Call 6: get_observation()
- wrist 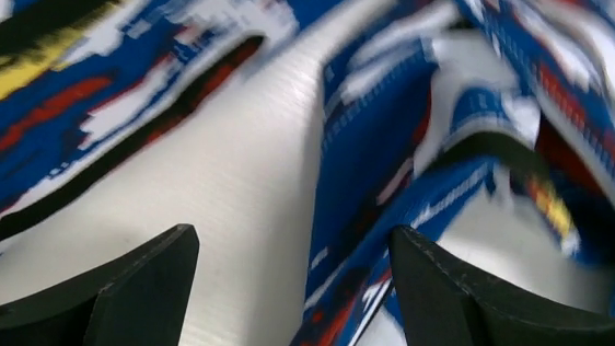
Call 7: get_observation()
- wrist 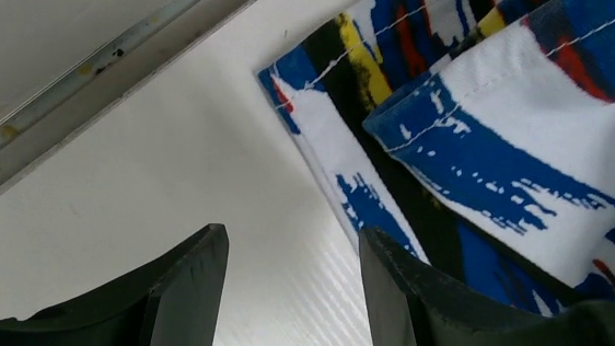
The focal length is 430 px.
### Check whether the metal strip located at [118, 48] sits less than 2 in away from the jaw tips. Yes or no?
no

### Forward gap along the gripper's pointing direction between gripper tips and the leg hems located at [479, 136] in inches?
approx. 1.1 in

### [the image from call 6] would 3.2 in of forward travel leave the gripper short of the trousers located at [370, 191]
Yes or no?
no

